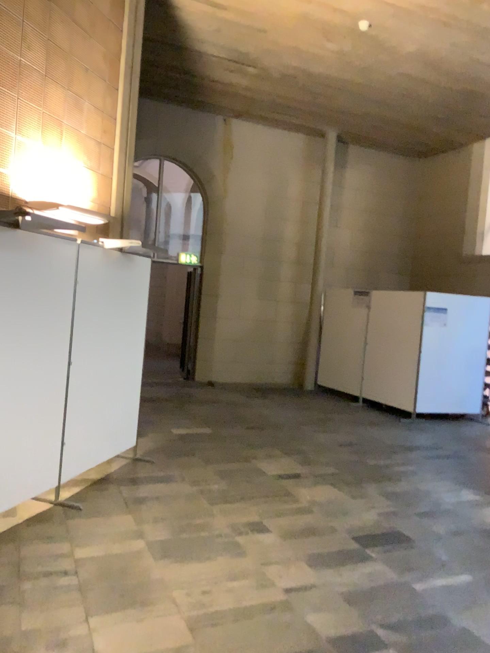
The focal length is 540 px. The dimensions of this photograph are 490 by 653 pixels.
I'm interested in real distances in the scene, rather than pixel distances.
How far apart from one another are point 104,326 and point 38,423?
3.34 feet

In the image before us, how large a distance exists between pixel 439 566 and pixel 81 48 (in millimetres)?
4512

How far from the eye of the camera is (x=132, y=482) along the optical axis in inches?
181

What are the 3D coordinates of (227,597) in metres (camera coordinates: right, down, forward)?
(-0.09, 1.51, 2.94)

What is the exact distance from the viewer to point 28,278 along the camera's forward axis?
3436 mm

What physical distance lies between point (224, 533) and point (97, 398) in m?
1.49

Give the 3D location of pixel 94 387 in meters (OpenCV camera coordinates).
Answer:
(-1.20, 0.55, 4.31)

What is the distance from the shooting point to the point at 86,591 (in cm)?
288

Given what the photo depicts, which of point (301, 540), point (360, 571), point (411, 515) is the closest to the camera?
point (360, 571)

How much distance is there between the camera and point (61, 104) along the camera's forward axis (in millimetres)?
3957

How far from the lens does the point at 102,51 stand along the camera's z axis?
4.45 metres

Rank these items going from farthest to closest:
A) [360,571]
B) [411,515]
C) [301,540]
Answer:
[411,515], [301,540], [360,571]

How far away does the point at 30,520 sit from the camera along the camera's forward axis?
3646 millimetres

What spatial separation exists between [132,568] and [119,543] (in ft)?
1.12

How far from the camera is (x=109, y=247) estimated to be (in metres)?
4.29

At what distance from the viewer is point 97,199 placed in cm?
450

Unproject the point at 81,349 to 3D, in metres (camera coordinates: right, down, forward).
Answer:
(-1.23, 0.23, 4.09)

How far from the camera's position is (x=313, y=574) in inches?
129

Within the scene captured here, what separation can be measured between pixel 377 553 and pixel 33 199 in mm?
3381

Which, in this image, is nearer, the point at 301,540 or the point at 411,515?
the point at 301,540

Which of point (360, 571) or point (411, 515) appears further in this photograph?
point (411, 515)

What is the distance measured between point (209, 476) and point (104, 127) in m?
3.18
